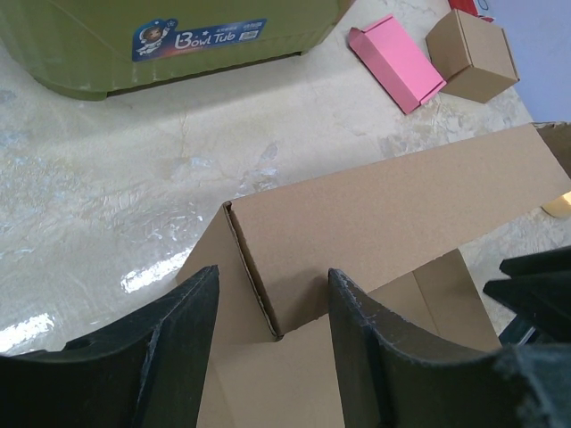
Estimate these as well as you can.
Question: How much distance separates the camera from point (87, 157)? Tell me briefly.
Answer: Depth: 11.7 in.

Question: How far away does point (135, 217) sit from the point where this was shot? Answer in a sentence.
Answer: I'd estimate 11.8 in.

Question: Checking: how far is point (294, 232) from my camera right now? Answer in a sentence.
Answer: The depth is 6.0 in.

